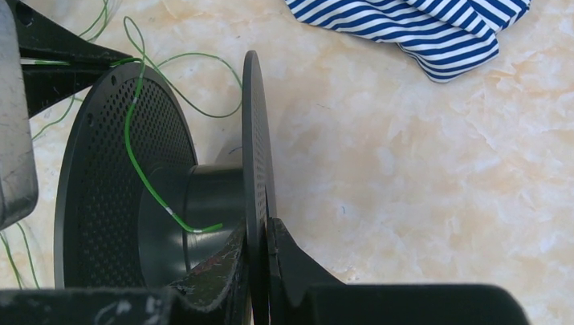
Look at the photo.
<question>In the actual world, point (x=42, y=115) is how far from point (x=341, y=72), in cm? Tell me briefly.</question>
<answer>From point (x=42, y=115) to point (x=341, y=72) it is 28.7 cm.</answer>
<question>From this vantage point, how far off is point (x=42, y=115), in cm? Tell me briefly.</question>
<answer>The camera sees point (x=42, y=115) at a depth of 32.2 cm.</answer>
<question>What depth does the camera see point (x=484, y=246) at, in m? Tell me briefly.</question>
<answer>The distance from the camera to point (x=484, y=246) is 0.300 m.</answer>
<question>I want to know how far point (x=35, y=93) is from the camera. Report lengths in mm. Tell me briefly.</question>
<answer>In this image, the depth of point (x=35, y=93) is roughly 125 mm.</answer>
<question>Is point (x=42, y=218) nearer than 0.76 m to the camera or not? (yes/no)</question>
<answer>Yes</answer>
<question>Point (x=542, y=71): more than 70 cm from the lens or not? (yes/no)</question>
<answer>No</answer>
